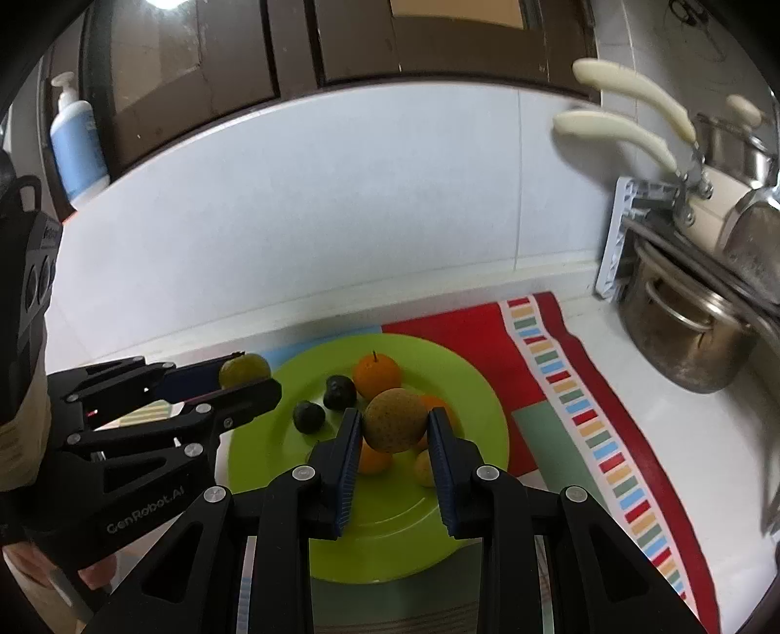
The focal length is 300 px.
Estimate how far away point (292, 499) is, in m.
0.065
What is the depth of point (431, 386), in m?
0.250
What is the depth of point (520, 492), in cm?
6.6
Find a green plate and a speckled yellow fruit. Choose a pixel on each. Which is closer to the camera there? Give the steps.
Green plate: pixel (396, 536), depth ≈ 16.0 cm
Speckled yellow fruit: pixel (394, 425), depth ≈ 11.0 cm
Compare the depths: 11.0 < 16.0
Closer: speckled yellow fruit
